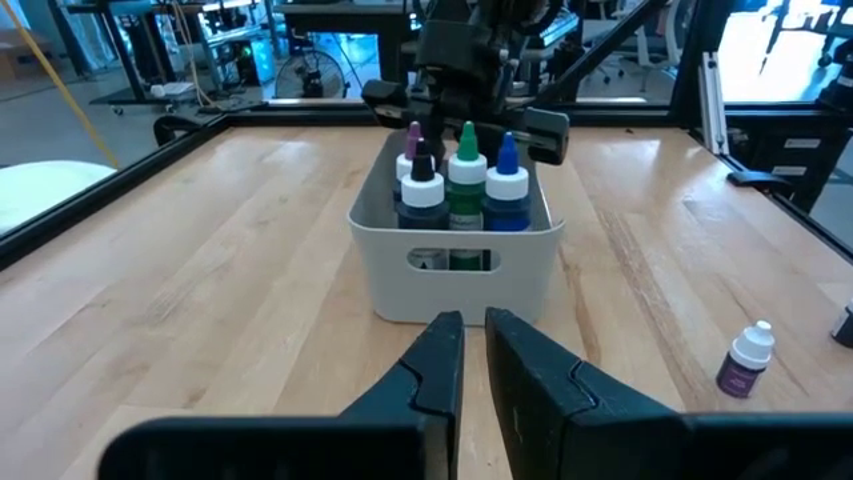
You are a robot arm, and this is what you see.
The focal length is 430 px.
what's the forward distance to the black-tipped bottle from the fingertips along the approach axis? About 175 millimetres along the axis.
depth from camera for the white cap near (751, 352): Around 232 millimetres.
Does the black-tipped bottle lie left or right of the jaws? Left, as far as I can tell.
